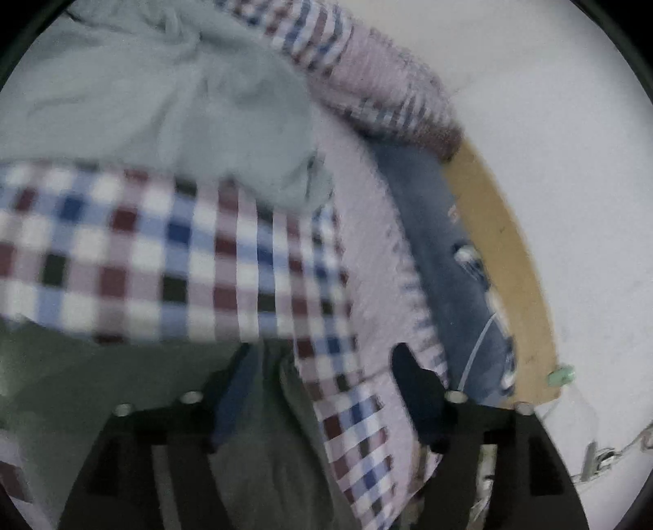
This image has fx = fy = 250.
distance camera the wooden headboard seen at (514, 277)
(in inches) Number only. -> 28.1
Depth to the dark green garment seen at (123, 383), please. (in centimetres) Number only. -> 10.3
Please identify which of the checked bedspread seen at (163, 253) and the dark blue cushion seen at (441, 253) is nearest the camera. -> checked bedspread
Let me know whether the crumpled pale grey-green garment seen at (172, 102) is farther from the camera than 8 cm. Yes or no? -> Yes.
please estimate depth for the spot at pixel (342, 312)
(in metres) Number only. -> 0.340
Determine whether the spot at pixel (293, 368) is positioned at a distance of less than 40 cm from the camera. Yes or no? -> Yes.
